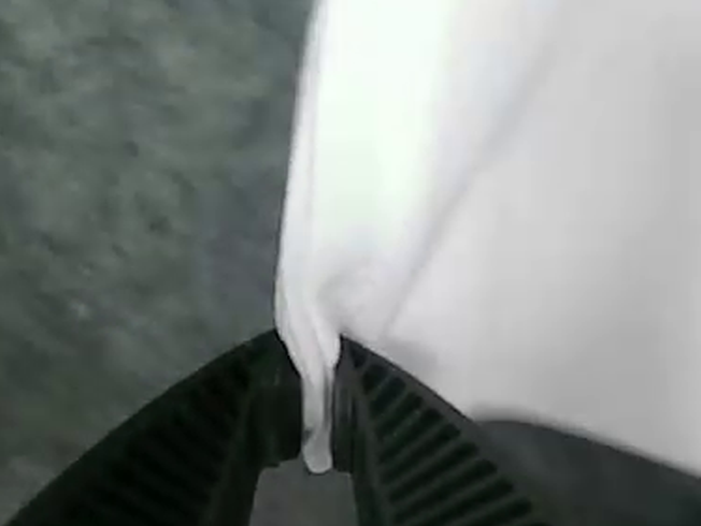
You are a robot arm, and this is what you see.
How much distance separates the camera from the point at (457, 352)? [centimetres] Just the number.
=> 14.0
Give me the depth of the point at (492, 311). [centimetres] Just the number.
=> 13.7
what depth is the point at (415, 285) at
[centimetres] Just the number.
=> 13.2
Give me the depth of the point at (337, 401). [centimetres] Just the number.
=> 12.4
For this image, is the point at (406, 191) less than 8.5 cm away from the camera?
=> No.
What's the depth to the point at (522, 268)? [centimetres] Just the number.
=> 13.4
